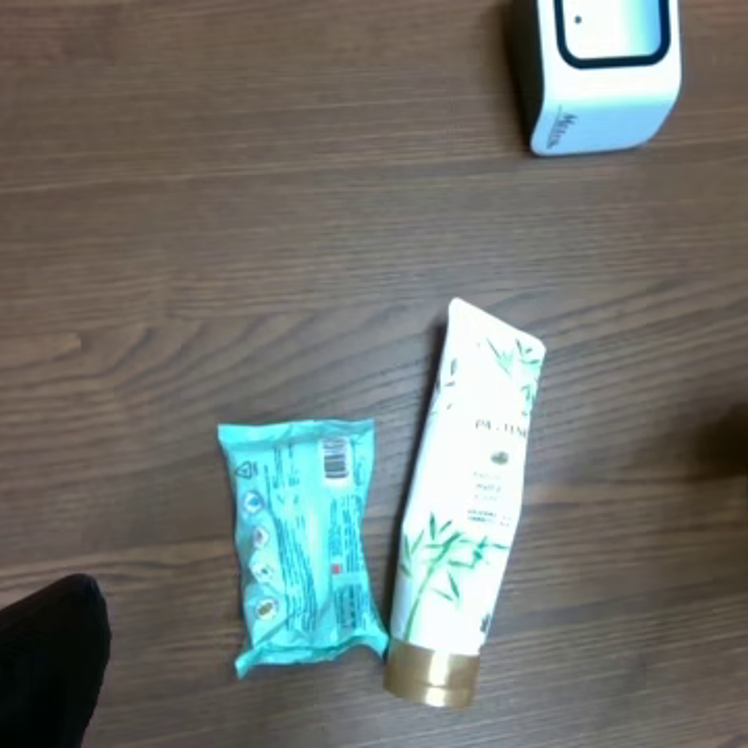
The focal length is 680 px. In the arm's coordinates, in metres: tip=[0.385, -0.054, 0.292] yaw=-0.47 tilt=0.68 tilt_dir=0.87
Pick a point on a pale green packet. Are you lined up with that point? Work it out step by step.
Pale green packet: at (302, 464)
Spot straight below the gripper: (353, 543)
Offset right in the image: about -0.028 m
Offset up in the image: about 0.042 m
Image right, in the arm's axes = (cos(yaw), sin(yaw)) = (cos(-0.47), sin(-0.47)) = (0.892, -0.453)
Image up, in the arm's axes = (-sin(yaw), cos(yaw)) = (0.453, 0.892)
Move = offset right * image right + offset up * image up = -0.028 * (0.892, -0.453) + 0.042 * (0.453, 0.892) = (-0.006, 0.050) m
New position = tip + move = (0.385, -0.054) + (-0.006, 0.050) = (0.379, -0.004) m
Length of the move = sqrt((-0.006)^2 + 0.050^2) = 0.050 m
Lined up (within 0.02 m)? 0.050 >= 0.02, so no
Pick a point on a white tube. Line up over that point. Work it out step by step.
White tube: at (462, 510)
Spot straight below the gripper: (353, 543)
Offset right in the image: about 0.058 m
Offset up in the image: about 0.018 m
Image right, in the arm's axes = (cos(yaw), sin(yaw)) = (cos(-0.47), sin(-0.47)) = (0.892, -0.453)
Image up, in the arm's axes = (-sin(yaw), cos(yaw)) = (0.453, 0.892)
Move = offset right * image right + offset up * image up = 0.058 * (0.892, -0.453) + 0.018 * (0.453, 0.892) = (0.060, -0.010) m
New position = tip + move = (0.385, -0.054) + (0.060, -0.010) = (0.445, -0.064) m
Length of the move = sqrt(0.060^2 + (-0.010)^2) = 0.061 m
Lined up already (within 0.02 m)? 0.061 >= 0.02, so no
